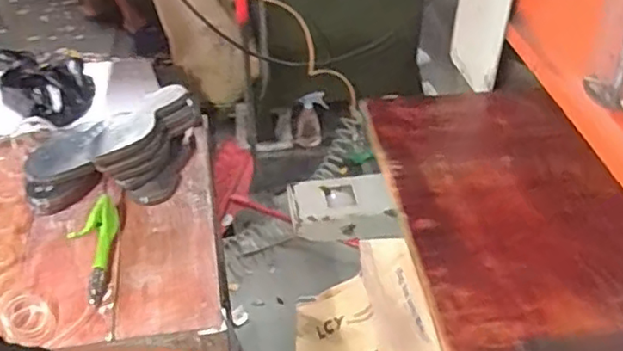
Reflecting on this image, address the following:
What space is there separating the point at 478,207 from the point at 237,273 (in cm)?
128.6

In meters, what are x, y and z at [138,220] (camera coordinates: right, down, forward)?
(-0.281, 0.074, 1.008)

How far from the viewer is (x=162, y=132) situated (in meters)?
1.036

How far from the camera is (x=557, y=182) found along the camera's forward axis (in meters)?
0.699

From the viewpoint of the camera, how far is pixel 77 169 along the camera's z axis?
3.259 ft

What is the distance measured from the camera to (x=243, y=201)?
76.24 inches

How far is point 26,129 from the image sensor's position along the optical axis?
1.180 metres

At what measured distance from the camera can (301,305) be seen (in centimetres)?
161.5

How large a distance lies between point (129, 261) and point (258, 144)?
4.374 ft

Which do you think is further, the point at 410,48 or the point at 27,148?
the point at 410,48

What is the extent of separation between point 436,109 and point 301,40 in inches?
46.37

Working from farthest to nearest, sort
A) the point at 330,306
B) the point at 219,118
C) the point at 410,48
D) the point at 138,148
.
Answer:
the point at 219,118 > the point at 410,48 > the point at 330,306 > the point at 138,148

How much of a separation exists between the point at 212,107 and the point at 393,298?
1.431 m

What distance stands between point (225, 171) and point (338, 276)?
490 mm

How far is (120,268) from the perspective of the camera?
36.43 inches

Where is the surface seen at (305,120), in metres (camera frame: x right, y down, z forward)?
(-0.024, -0.204, 2.305)

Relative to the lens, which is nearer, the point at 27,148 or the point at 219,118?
the point at 27,148

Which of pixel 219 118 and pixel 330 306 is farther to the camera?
pixel 219 118

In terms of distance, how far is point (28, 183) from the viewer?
1003 millimetres

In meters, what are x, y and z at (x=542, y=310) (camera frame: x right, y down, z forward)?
(0.213, 0.125, 0.571)

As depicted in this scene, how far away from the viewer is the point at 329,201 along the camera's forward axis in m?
0.738

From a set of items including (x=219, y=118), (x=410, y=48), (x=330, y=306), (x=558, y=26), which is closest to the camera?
(x=558, y=26)

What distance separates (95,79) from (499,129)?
5.784 ft
